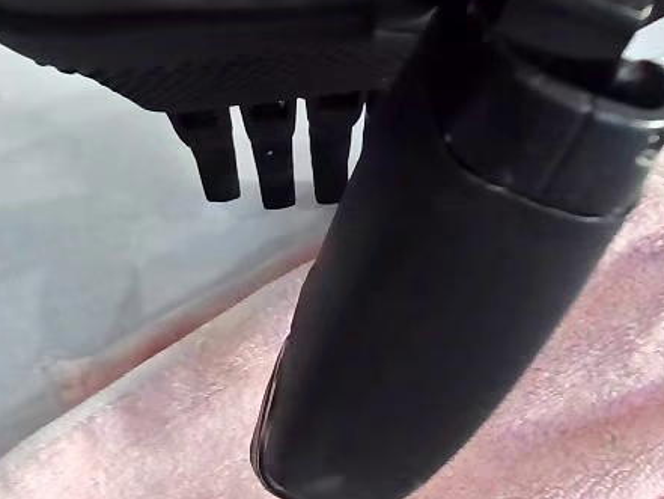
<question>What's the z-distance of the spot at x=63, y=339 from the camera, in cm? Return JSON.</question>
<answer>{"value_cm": 24.8}</answer>
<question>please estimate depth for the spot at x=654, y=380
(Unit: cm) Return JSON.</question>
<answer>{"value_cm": 13.9}</answer>
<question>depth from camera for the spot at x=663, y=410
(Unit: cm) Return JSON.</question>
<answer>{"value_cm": 13.9}</answer>
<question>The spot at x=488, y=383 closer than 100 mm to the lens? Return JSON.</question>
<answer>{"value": true}</answer>
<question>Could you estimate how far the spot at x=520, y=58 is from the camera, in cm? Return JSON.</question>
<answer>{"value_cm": 4.6}</answer>
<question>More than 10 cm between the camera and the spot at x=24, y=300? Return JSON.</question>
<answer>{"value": true}</answer>
